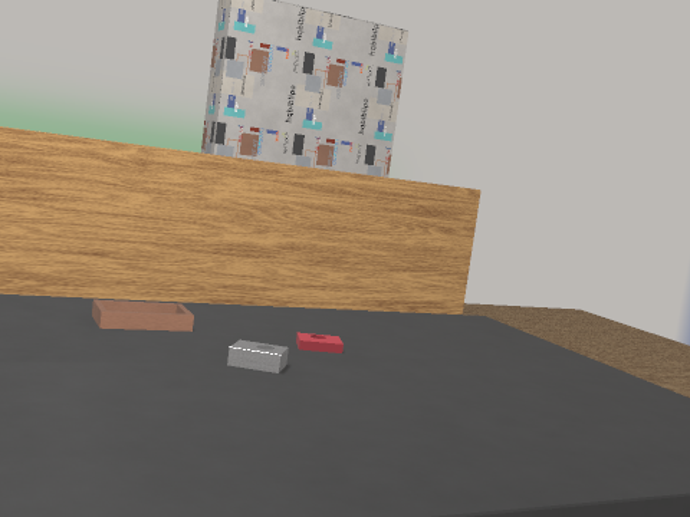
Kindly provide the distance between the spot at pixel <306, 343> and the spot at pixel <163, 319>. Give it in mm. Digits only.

215

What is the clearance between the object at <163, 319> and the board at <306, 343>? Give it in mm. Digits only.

156

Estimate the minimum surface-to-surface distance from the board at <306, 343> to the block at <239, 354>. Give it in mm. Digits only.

100

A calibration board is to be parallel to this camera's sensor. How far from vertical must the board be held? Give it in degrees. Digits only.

7

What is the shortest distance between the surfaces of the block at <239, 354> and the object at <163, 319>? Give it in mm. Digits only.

148

